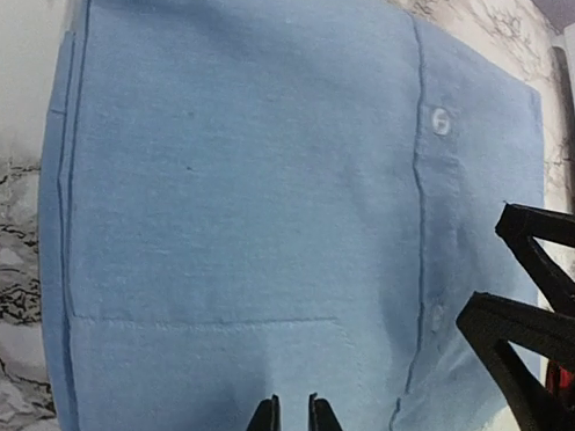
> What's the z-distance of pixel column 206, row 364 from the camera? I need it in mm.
116 mm
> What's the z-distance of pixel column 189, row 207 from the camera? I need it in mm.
118 mm
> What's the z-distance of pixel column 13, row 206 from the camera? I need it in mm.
103 mm
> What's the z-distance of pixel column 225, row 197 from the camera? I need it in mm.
125 mm
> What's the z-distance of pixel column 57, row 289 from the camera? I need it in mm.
105 mm
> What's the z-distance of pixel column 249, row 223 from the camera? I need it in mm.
128 mm
